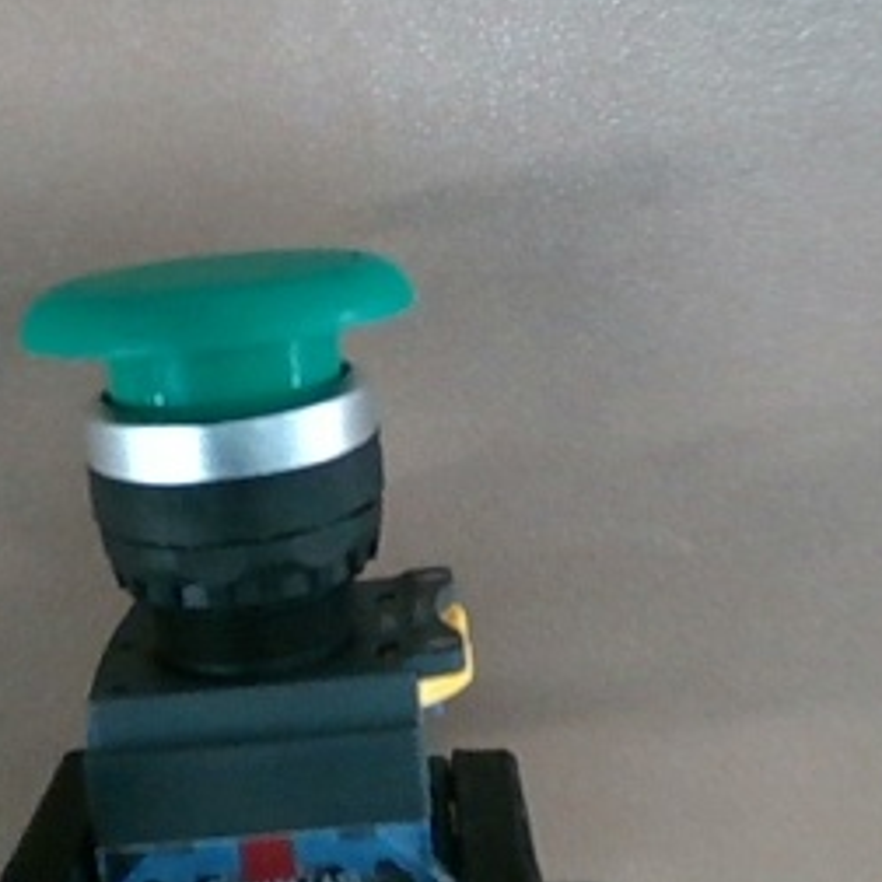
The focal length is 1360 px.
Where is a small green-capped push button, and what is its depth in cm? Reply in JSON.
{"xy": [222, 337], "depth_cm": 12.7}
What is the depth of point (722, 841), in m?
0.194
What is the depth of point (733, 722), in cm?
19.1
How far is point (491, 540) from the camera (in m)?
0.187
